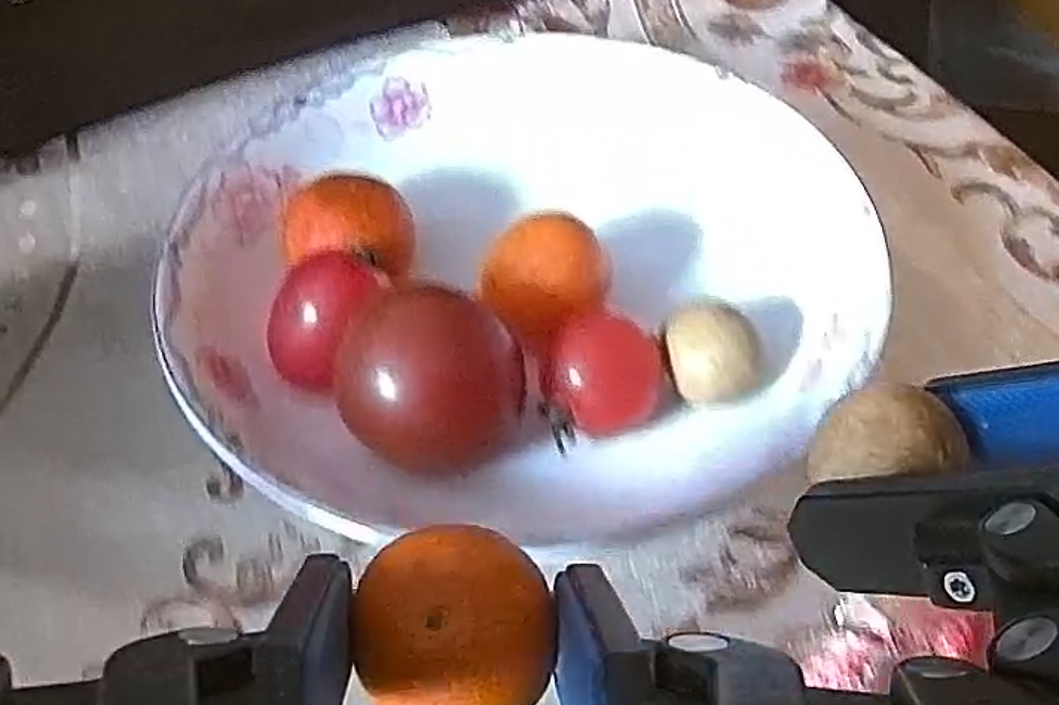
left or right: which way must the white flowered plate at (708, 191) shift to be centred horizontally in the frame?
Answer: Left.
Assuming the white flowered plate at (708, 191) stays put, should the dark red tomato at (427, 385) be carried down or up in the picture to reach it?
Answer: Up.
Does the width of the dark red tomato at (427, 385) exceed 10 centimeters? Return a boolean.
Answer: False
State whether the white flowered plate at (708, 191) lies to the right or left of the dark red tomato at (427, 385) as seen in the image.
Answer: Right.
